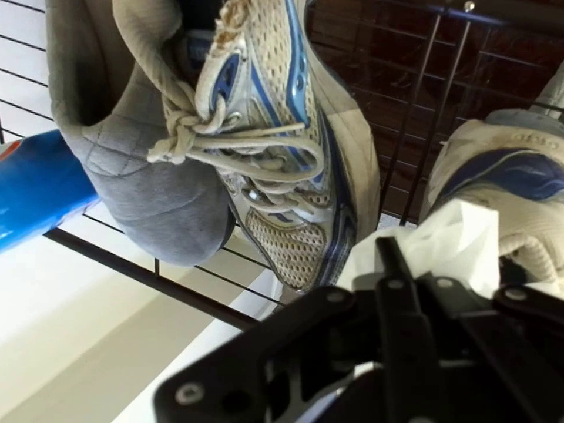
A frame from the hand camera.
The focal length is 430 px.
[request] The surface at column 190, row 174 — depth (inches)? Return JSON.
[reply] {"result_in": 11.2}
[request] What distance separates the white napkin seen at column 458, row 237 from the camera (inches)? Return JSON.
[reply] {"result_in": 5.7}
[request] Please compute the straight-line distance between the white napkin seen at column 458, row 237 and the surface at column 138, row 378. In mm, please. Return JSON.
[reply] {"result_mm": 1148}
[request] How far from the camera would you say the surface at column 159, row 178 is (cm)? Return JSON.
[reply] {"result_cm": 27.2}
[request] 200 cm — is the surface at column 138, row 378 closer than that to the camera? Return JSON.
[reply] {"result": true}
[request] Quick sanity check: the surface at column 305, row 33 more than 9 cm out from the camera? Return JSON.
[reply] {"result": true}
